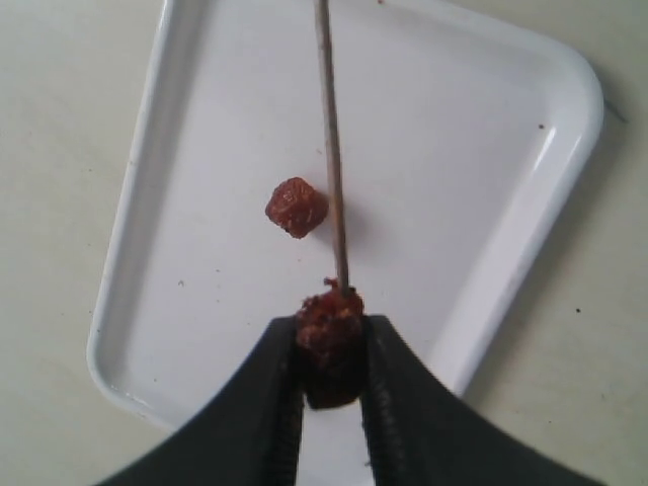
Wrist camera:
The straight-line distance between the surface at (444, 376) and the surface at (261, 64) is 0.170 m.
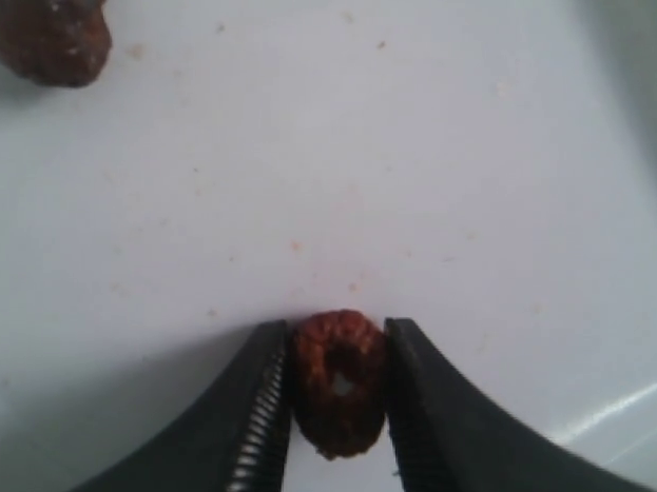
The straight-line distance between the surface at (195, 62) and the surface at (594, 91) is 0.086 m.
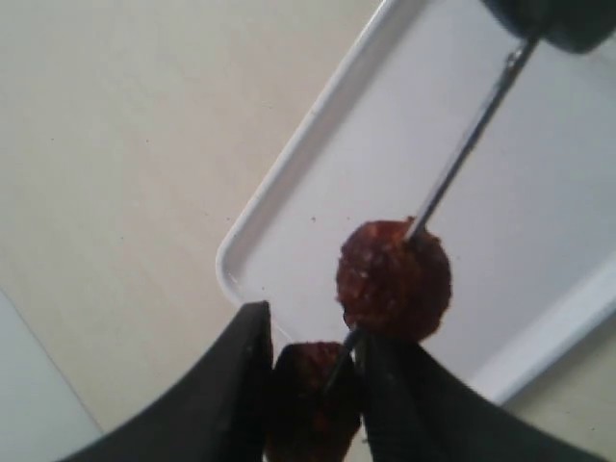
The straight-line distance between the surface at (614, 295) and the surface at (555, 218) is 0.046 m.
